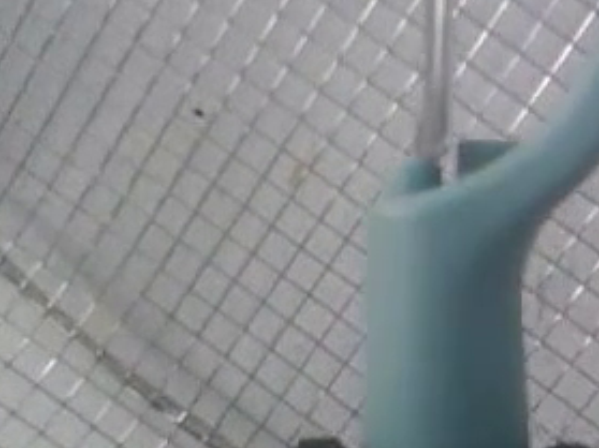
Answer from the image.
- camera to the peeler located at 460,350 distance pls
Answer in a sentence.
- Seen from the camera, the peeler located at 460,350 lies at a depth of 4.0 inches.
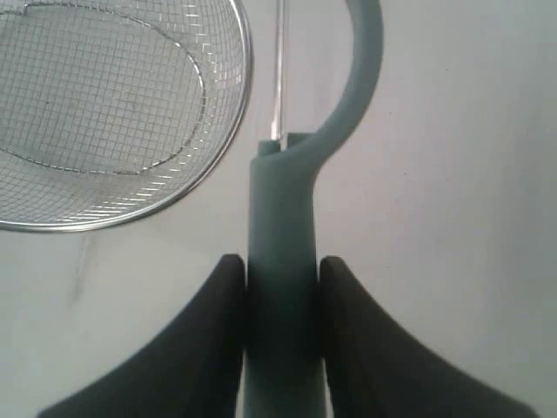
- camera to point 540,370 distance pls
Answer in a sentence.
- Seen from the camera, point 540,370 lies at a depth of 10.4 inches.
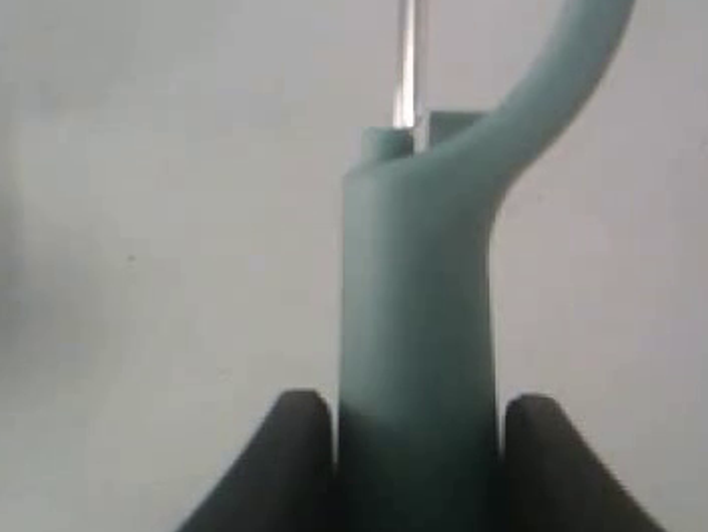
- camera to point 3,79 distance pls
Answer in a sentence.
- Seen from the camera, point 3,79 lies at a depth of 9.9 inches.
